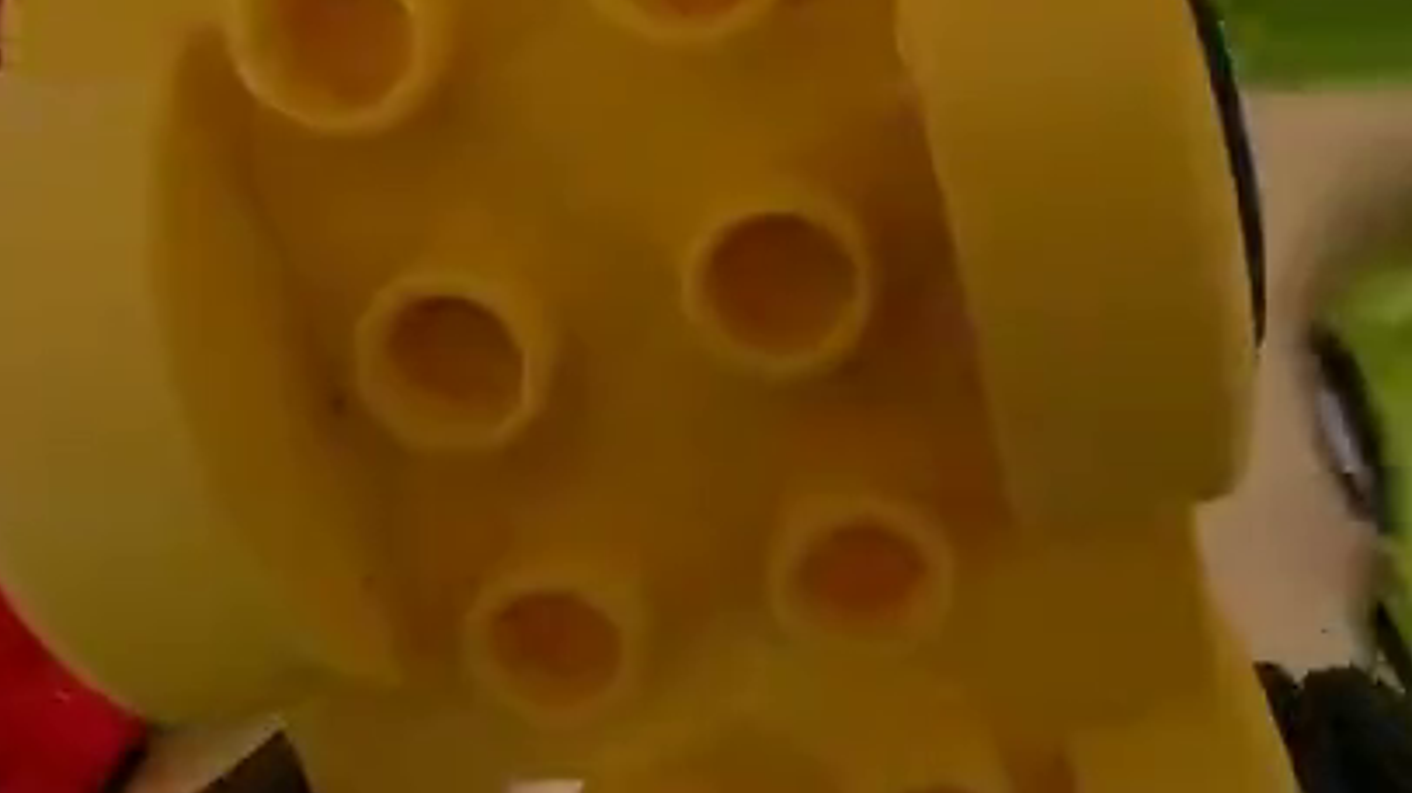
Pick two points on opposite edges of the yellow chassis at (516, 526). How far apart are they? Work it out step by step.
Actual size ≈ 5.7 cm
Opposite edges: (41, 635), (1255, 359)
Apparent size = sqrt((1255 - 41)^2 + (635 - 359)^2) = 1245 px
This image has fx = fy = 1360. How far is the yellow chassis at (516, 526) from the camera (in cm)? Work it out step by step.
Distance = focal length * actual size / apparent size = 1360 * 5.7 / 1245 = 6.2 cm
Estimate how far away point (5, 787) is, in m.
0.202
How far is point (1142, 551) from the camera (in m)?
0.070
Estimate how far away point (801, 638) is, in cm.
6.8
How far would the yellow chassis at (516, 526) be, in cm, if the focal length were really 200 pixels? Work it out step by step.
Distance = focal length * actual size / apparent size = 200 * 5.7 / 1245 = 0.9 cm
